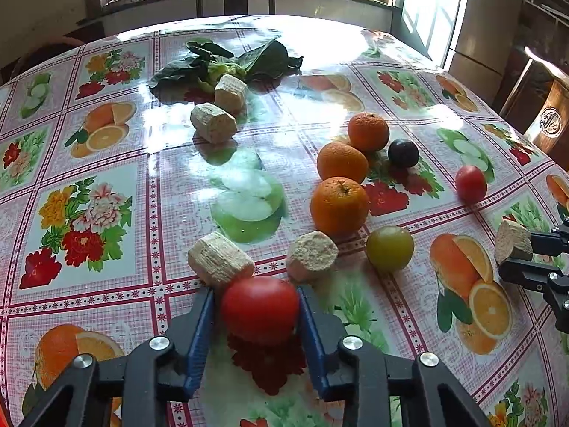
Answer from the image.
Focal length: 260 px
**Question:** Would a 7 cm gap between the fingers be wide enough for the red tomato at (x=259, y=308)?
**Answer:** yes

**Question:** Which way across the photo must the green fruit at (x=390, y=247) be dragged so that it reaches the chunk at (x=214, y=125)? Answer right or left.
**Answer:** left

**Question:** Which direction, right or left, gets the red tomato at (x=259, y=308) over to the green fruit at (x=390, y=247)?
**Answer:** right

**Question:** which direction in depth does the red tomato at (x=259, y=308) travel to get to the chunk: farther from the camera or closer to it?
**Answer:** farther

